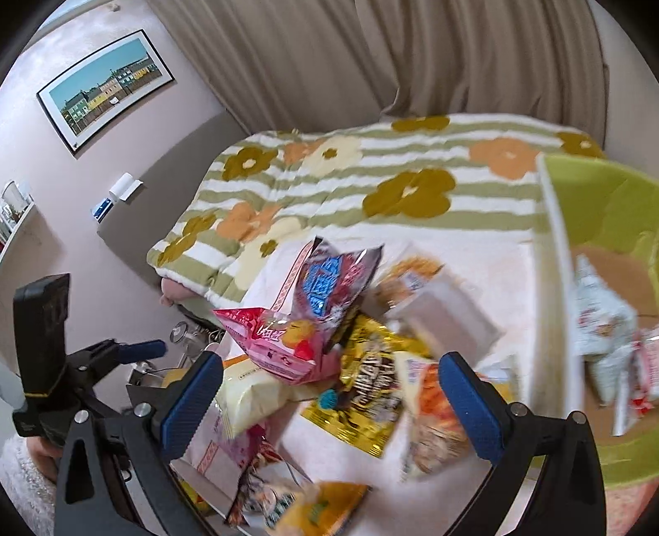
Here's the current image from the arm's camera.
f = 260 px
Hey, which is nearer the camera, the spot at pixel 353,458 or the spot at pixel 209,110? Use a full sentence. When the spot at pixel 353,458 and the spot at pixel 209,110 are compared by distance to the camera, the closer is the spot at pixel 353,458.
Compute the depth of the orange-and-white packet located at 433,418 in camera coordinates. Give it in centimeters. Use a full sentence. From the lens, the orange-and-white packet located at 433,418 is about 13.3 centimetres away.
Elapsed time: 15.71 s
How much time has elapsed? 15.71 s
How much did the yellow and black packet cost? The photo can't show that.
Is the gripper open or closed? Open.
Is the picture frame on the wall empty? No.
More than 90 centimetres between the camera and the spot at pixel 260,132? Yes
